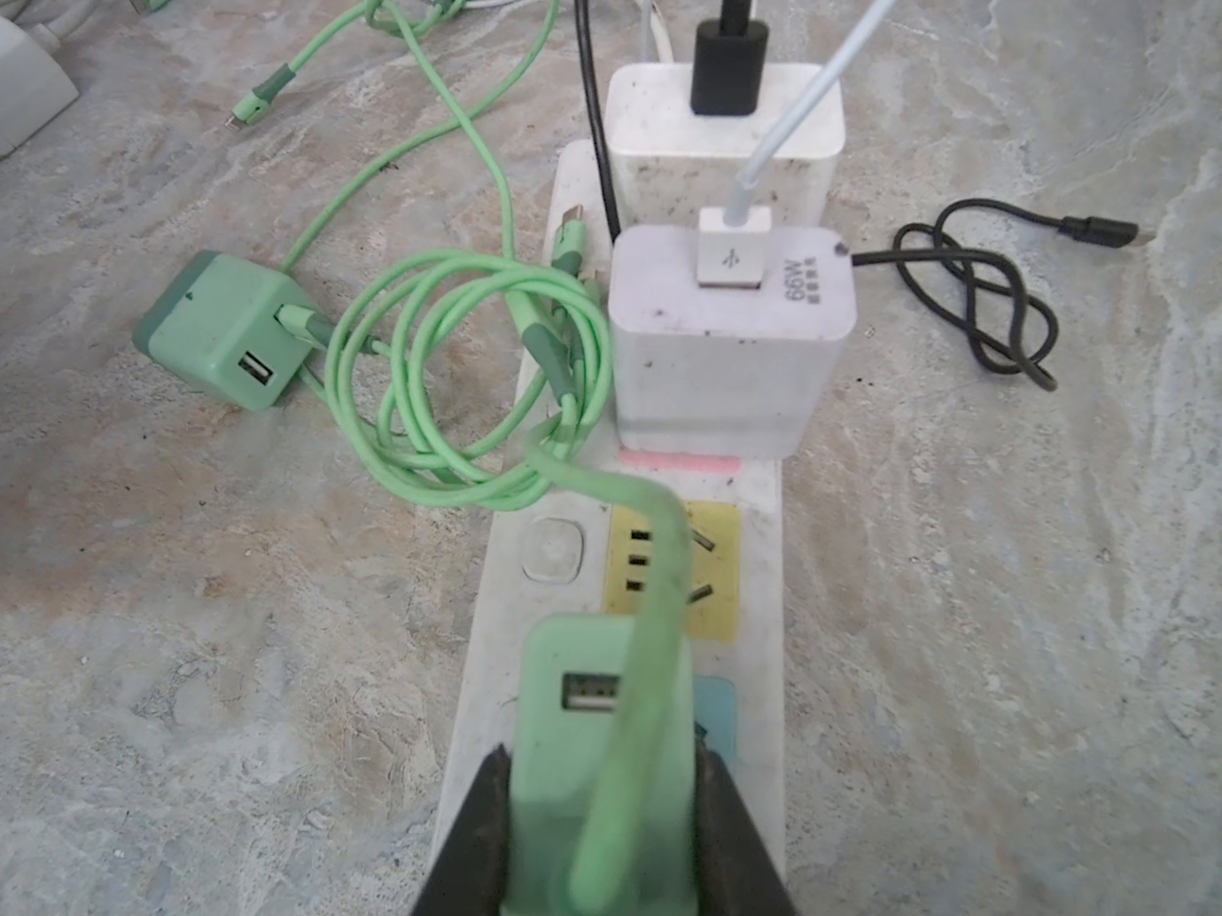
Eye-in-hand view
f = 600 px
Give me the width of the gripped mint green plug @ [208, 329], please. 4.9cm.
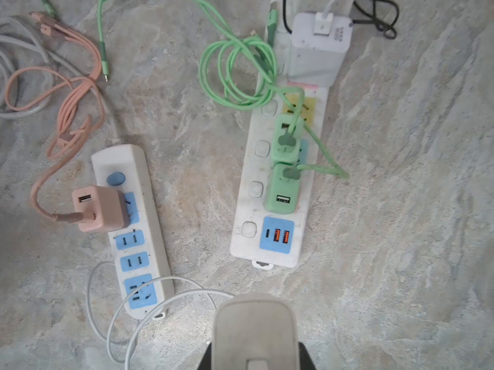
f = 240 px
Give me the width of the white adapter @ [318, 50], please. 4.8cm.
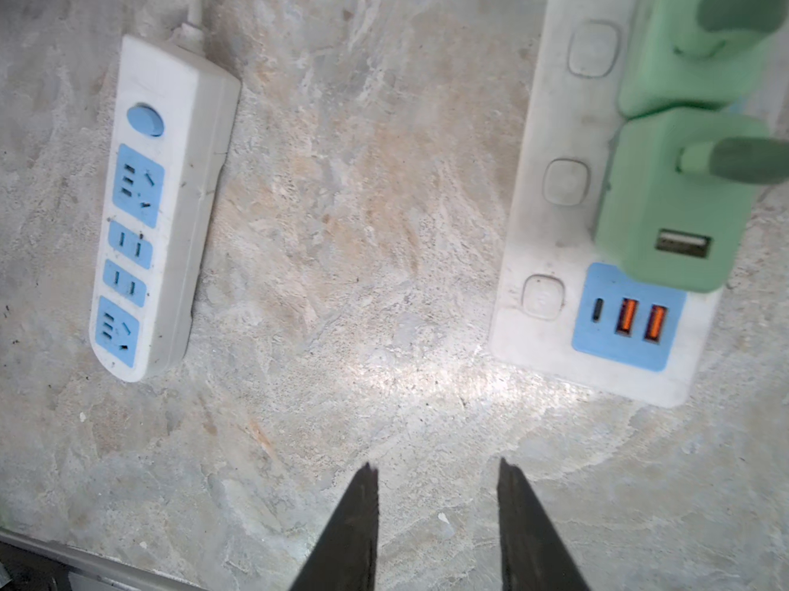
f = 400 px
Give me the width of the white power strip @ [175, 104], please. 5.9cm.
